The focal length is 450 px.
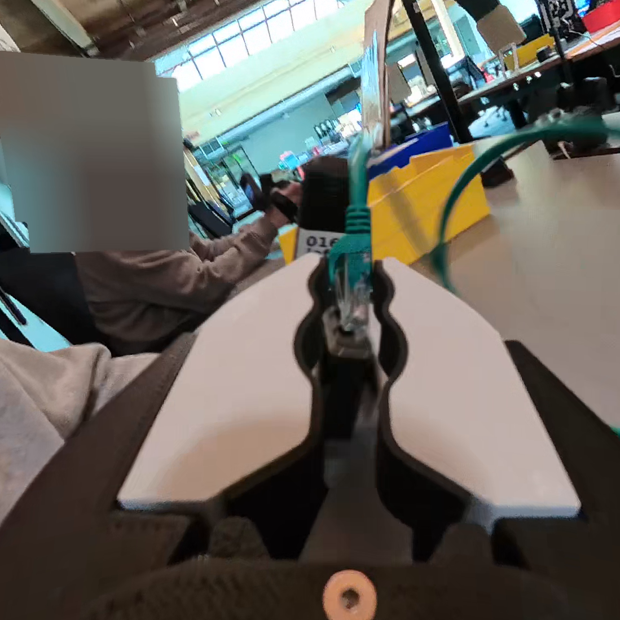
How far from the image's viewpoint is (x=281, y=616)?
5.1cm

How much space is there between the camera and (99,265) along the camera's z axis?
117.3 cm

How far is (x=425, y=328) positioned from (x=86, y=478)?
0.066 m

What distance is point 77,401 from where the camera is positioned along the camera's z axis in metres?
0.424

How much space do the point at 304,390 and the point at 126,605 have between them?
40mm

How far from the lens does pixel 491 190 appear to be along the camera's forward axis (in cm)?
73.0

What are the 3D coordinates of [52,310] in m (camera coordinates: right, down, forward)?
(-0.647, -0.006, 1.235)

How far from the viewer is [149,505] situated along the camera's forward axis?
68mm

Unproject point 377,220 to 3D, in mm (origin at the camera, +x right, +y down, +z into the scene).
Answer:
(91, -119, 581)

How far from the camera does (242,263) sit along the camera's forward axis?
3.918 ft

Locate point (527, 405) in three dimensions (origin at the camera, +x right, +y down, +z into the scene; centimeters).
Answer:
(3.9, 1.7, 7.8)

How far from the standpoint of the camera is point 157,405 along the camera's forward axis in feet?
0.272

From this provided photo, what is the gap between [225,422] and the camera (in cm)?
7.9

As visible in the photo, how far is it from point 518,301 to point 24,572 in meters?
0.400

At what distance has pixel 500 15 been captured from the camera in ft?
7.758
